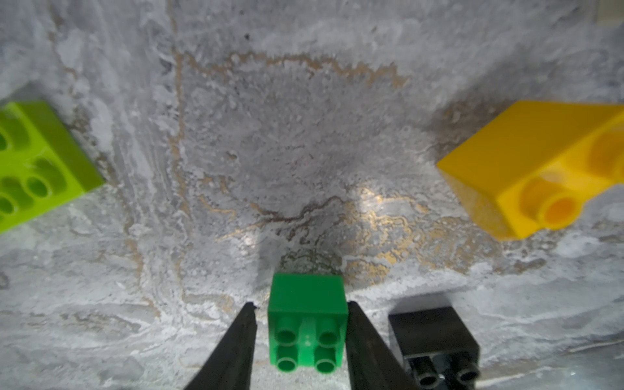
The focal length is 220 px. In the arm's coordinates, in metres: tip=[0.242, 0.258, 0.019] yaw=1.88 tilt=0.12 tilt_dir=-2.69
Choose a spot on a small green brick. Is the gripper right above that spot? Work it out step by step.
Small green brick: at (308, 323)
Spot straight below the gripper: (304, 315)
Offset right in the image ~ 0.002 m
Offset up in the image ~ 0.007 m (as if seen from straight overhead; perspective puts the point's pixel below the landing spot)
Image right, in the arm's axes = (cos(yaw), sin(yaw)) = (cos(1.88), sin(1.88)) = (-0.304, 0.953)
Image up, in the arm's axes = (-sin(yaw), cos(yaw)) = (-0.953, -0.304)
Move = offset right * image right + offset up * image up = 0.002 * (-0.304, 0.953) + 0.007 * (-0.953, -0.304) = (-0.007, 0.000) m
Target = tip + move = (0.242, 0.258) + (-0.007, 0.000) = (0.235, 0.258) m
Distance to move = sqrt((-0.007)**2 + 0.000**2) = 0.007 m
Lined up (within 0.02 m)? 0.007 < 0.02, so yes
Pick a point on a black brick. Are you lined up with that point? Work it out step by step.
Black brick: at (435, 338)
Spot straight below the gripper: (304, 315)
Offset right in the image ~ 0.059 m
Offset up in the image ~ -0.010 m
Image right, in the arm's axes = (cos(yaw), sin(yaw)) = (cos(1.88), sin(1.88)) = (-0.304, 0.953)
Image up, in the arm's axes = (-sin(yaw), cos(yaw)) = (-0.953, -0.304)
Move = offset right * image right + offset up * image up = 0.059 * (-0.304, 0.953) + (-0.010) * (-0.953, -0.304) = (-0.008, 0.059) m
Target = tip + move = (0.242, 0.258) + (-0.008, 0.059) = (0.234, 0.317) m
Distance to move = sqrt((-0.008)**2 + 0.059**2) = 0.060 m
Lined up (within 0.02 m)? 0.060 >= 0.02, so no
